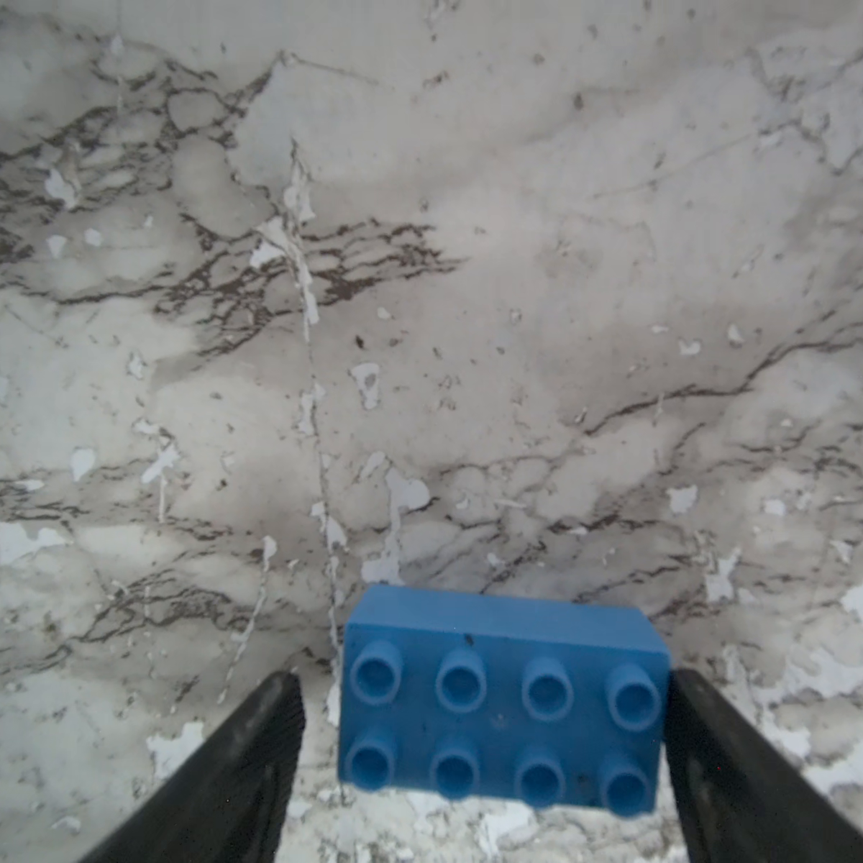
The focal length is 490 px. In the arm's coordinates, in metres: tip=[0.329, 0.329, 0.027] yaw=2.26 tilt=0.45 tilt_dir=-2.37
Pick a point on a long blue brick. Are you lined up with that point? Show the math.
Long blue brick: at (505, 718)
Spot straight below the gripper: (472, 705)
Offset right in the picture ≈ 0.006 m
Offset up in the picture ≈ -0.001 m
Picture right, in the arm's axes = (cos(yaw), sin(yaw)) = (cos(2.26), sin(2.26)) = (-0.636, 0.772)
Picture up, in the arm's axes = (-sin(yaw), cos(yaw)) = (-0.772, -0.636)
Move = offset right × picture right + offset up × picture up = 0.006 × (-0.636, 0.772) + (-0.001) × (-0.772, -0.636) = (-0.003, 0.005) m
New position = tip + move = (0.329, 0.329) + (-0.003, 0.005) = (0.326, 0.334) m
Length of the move = √((-0.003)² + 0.005²) = 0.006 m
Lined up (within 0.02 m)? 0.006 < 0.02, so yes
